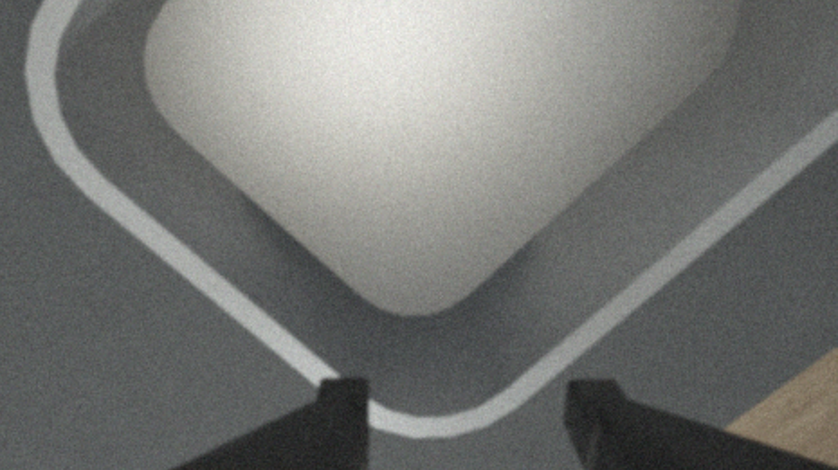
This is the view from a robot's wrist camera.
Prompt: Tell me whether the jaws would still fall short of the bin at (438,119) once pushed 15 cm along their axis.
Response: no

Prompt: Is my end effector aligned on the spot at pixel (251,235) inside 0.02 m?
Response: no

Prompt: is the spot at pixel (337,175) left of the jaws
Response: yes

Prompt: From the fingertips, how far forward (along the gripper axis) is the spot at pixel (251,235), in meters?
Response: 0.044 m

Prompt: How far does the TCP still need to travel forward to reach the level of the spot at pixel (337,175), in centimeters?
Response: 6.7 cm

